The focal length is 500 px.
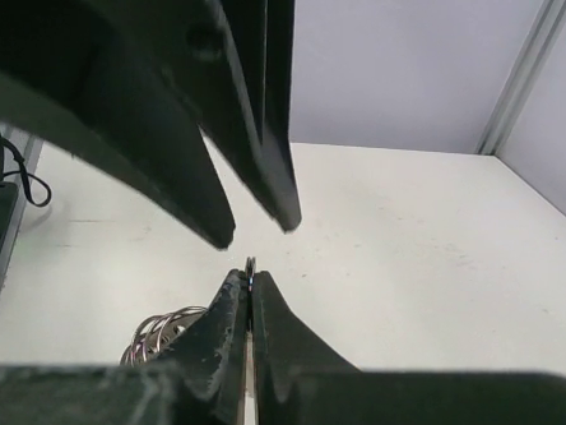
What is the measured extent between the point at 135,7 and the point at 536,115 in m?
0.845

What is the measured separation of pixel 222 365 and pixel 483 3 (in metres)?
0.815

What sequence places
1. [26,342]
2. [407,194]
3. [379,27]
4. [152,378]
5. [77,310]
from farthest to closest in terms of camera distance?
[379,27]
[407,194]
[77,310]
[26,342]
[152,378]

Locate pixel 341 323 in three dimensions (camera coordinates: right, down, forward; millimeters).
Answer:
(52, 100, 449)

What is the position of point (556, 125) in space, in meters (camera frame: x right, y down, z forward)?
(0.411, -0.130, 0.769)

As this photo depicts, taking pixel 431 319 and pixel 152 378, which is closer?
pixel 152 378

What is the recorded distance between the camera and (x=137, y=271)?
1.477ft

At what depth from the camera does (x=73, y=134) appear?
11.3 centimetres

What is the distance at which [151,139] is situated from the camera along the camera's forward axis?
5.20 inches

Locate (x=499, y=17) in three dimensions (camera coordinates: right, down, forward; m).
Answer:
(0.328, -0.296, 0.774)

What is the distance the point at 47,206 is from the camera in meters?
0.503

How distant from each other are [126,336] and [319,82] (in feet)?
1.674

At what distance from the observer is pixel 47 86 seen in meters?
0.100

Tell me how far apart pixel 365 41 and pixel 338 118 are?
12.4 centimetres

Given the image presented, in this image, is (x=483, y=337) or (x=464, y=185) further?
(x=464, y=185)

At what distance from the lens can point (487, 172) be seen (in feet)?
2.602

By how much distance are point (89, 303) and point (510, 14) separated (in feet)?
2.403

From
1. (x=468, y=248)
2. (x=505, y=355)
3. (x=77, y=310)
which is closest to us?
(x=77, y=310)

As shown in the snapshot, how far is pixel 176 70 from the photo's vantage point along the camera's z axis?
10.3cm

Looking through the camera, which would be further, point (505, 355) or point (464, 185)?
point (464, 185)

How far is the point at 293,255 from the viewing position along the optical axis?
51.6 centimetres

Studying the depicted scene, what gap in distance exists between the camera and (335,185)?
0.662 m

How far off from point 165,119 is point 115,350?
283 mm
